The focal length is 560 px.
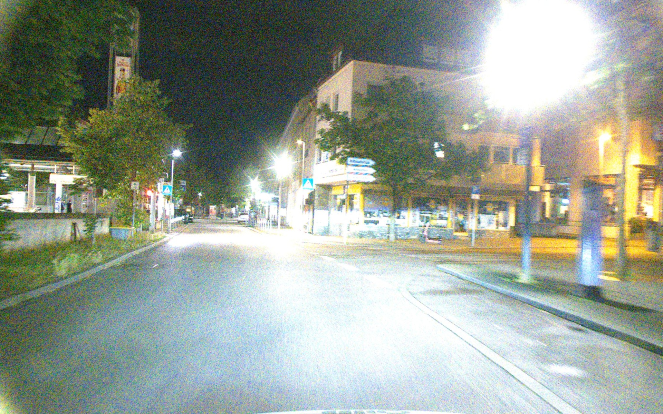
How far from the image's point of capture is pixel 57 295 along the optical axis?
9231mm

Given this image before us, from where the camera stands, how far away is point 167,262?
14.5 meters

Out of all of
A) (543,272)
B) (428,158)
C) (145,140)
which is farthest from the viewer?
(428,158)

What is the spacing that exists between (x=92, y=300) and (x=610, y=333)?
24.6 ft

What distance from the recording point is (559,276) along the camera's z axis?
11998mm

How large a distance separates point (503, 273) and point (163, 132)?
16159mm

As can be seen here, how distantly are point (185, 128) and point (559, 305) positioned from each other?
2018 centimetres

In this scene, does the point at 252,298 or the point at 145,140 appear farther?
the point at 145,140

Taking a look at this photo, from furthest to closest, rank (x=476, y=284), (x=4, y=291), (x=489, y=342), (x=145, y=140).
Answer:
(x=145, y=140)
(x=476, y=284)
(x=4, y=291)
(x=489, y=342)

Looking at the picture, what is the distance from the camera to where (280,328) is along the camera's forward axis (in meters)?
6.99

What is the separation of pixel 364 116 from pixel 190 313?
2492cm

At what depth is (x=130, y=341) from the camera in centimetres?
624

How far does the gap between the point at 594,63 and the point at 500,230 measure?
23729mm

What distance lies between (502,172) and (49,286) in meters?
27.7

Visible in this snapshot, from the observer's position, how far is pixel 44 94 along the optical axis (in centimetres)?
973

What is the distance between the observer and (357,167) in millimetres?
26624

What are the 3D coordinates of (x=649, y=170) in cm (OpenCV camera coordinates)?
(1980, -200, 3530)

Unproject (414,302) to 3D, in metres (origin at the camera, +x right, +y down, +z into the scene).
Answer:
(1.23, 1.50, 8.86)

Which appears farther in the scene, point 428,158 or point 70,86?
point 428,158

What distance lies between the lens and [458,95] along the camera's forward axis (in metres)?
33.4

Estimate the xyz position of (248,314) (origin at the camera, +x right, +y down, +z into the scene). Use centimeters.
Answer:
(-123, 147, 779)

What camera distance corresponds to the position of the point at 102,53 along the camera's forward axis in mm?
10954
